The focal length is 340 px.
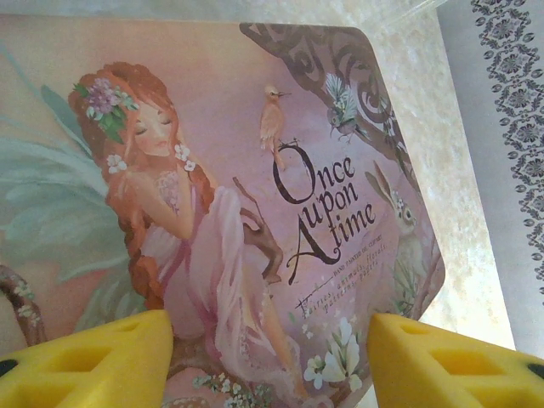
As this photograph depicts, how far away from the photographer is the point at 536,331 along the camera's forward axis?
584 mm

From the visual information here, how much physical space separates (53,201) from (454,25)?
735 millimetres

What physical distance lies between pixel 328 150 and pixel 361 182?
2.9 centimetres

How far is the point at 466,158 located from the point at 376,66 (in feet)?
1.381

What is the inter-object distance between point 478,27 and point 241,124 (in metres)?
0.652

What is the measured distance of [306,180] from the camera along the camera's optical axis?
0.154 meters

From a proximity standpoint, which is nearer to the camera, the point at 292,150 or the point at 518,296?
the point at 292,150

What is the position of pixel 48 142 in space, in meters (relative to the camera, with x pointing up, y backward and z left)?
(0.017, -0.088, 0.058)

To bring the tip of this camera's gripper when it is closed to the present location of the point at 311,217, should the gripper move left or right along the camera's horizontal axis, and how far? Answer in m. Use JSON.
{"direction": "right", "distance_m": 0.020}

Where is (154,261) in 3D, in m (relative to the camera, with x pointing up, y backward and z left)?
(-0.017, -0.102, 0.034)

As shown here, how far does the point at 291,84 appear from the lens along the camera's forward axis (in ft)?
0.512

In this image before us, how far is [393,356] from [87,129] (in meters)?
0.100

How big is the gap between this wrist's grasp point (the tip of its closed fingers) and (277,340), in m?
0.040

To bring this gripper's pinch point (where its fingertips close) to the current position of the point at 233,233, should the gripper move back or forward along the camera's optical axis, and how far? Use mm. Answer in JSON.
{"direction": "forward", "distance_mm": 29}

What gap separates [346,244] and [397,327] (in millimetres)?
86

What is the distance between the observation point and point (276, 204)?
14.0cm

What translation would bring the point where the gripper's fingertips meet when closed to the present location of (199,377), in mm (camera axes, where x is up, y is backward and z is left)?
(-20, -12, 22)

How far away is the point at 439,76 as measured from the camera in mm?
524

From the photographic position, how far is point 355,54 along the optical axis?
196 millimetres

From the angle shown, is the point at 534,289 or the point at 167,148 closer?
the point at 167,148

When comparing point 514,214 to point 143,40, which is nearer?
point 143,40

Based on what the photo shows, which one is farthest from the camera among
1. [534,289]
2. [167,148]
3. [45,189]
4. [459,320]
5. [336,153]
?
[534,289]

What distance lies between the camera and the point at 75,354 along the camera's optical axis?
0.235 ft

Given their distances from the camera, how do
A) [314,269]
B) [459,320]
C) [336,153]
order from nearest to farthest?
[314,269]
[336,153]
[459,320]

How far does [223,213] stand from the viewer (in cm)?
12.1

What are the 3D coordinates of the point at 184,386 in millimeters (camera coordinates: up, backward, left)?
(-55, -102, 25)

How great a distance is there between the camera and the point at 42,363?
64 millimetres
